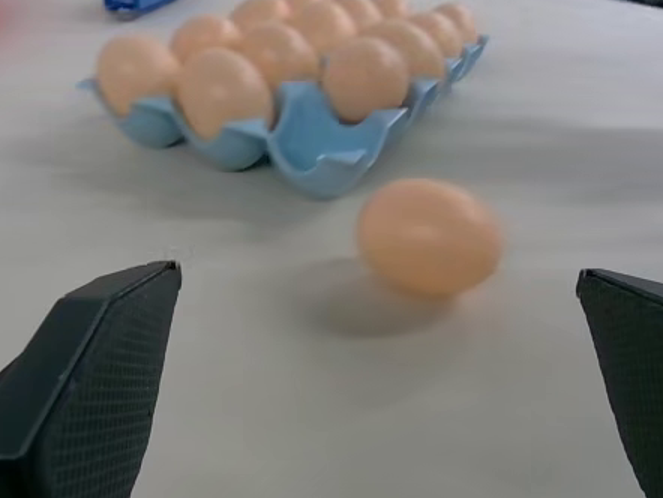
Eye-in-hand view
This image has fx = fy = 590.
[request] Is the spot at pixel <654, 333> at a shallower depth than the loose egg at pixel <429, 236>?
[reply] Yes
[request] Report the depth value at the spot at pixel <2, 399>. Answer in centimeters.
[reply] 6.1 centimeters
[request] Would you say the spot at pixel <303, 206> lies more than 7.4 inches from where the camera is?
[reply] Yes
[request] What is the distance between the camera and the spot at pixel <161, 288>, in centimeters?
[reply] 9.4 centimeters
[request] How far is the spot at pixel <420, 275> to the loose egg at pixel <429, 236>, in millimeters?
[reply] 13 millimeters
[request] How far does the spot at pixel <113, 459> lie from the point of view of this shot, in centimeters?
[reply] 7.2 centimeters
